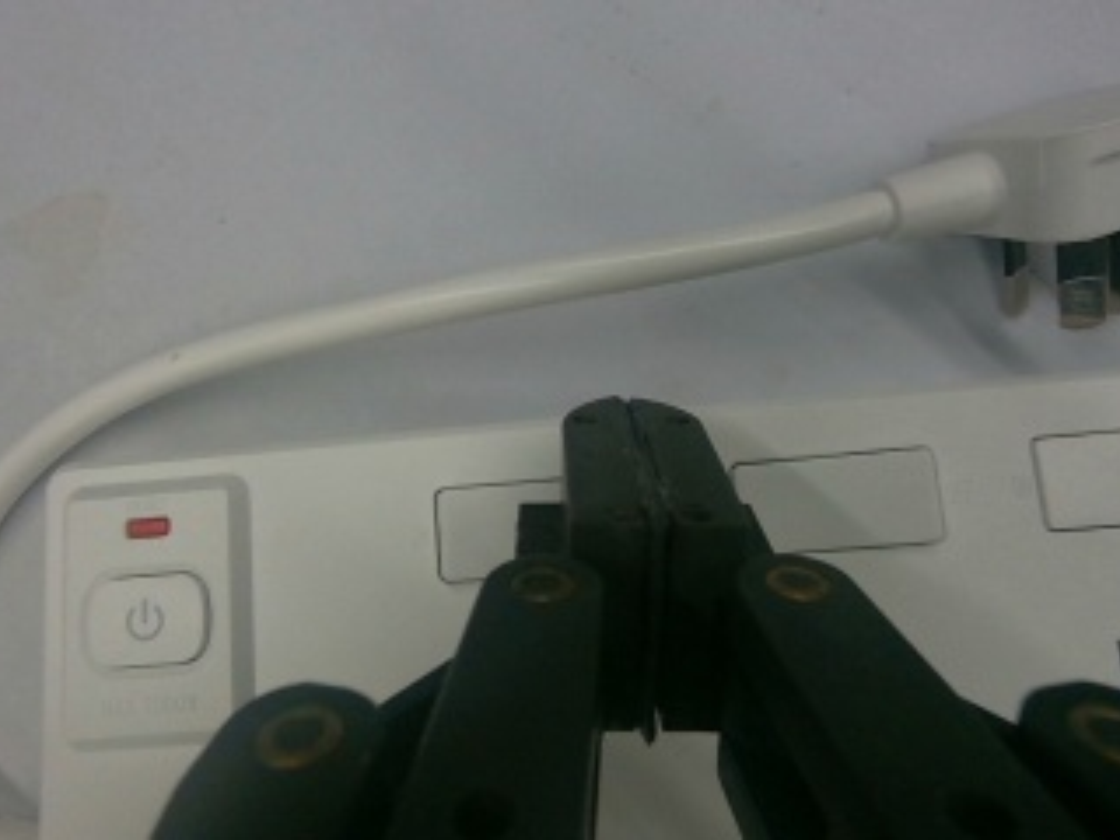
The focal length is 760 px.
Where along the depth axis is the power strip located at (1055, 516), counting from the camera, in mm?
~108 mm
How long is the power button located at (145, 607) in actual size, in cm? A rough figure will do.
~2 cm
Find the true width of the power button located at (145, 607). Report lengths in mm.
~13 mm
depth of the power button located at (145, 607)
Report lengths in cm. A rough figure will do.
~11 cm
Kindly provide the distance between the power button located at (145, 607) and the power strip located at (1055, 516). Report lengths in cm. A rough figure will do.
~13 cm
